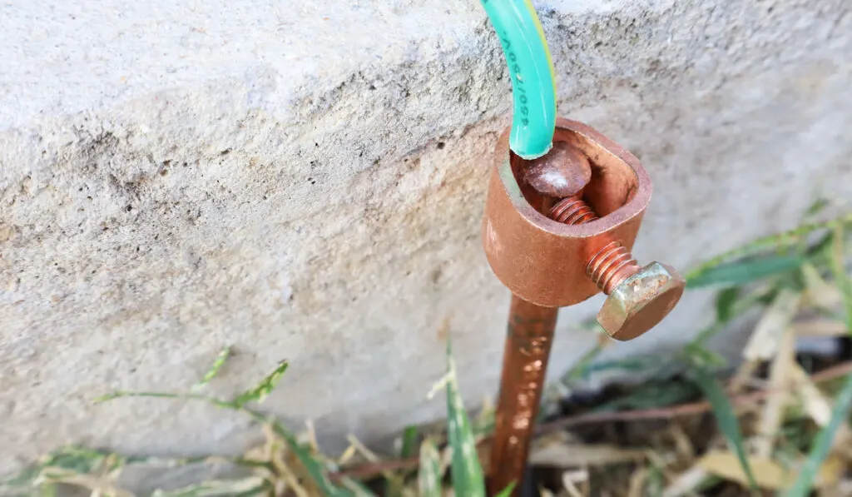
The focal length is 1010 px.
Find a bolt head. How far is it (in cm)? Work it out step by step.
Location: (641, 300)
Endpoints: (604, 329), (676, 273)
Size in pixels = √((676 − 604)² + (329 − 273)²) = 91 px
Real size ≈ 1.4 cm
Distance from the camera = focal length × real size / size in pixels = 1010 × 1.4 / 91 = 15.5 cm
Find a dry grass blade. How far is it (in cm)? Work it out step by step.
Location: (776, 396)
Endpoints: (760, 456), (788, 328)
Size in pixels = √((788 − 760)² + (456 − 328)²) = 131 px
Real size ≈ 3.5 cm
Distance from the camera = focal length × real size / size in pixels = 1010 × 3.5 / 131 = 27.0 cm
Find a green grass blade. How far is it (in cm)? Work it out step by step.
Location: (724, 417)
Endpoints: (700, 366), (756, 488)
Size in pixels = √((756 − 700)² + (488 − 366)²) = 134 px
Real size ≈ 3.3 cm
Distance from the camera = focal length × real size / size in pixels = 1010 × 3.3 / 134 = 24.9 cm
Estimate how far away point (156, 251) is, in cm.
17.1
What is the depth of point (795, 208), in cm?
24.2
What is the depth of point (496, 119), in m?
0.17
